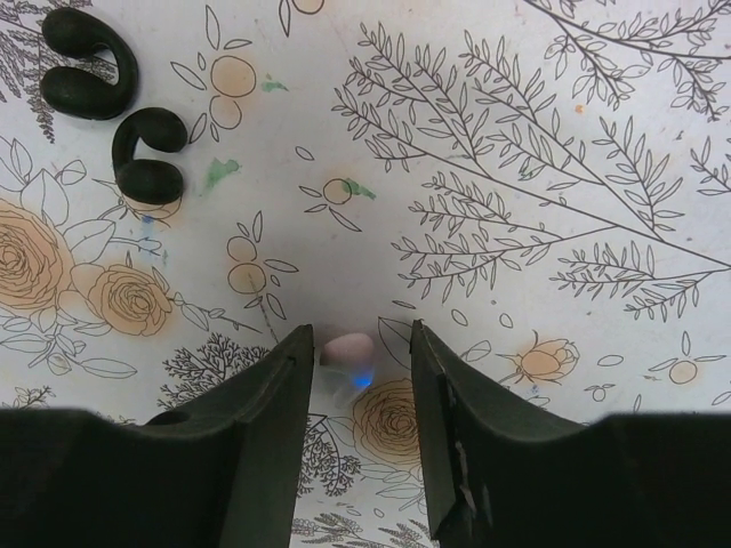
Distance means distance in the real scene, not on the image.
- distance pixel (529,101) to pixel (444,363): 7.6 cm
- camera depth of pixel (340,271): 14.5 cm
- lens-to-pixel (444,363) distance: 10.6 cm
